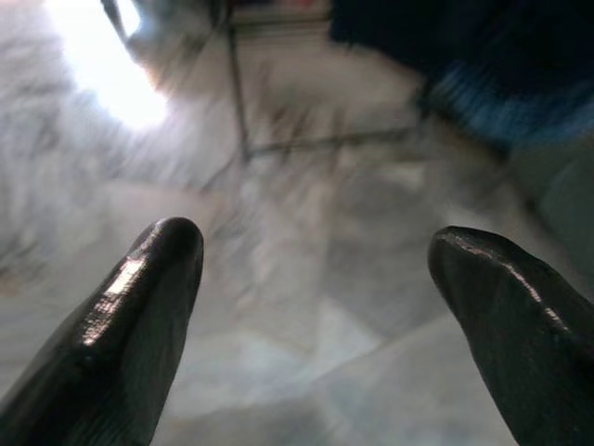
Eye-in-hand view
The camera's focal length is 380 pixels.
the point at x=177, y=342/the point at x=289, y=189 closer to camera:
point at x=177, y=342
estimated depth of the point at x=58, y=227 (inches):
36
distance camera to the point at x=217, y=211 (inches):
38
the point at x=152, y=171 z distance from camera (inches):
41
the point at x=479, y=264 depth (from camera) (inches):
3
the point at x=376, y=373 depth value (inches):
30
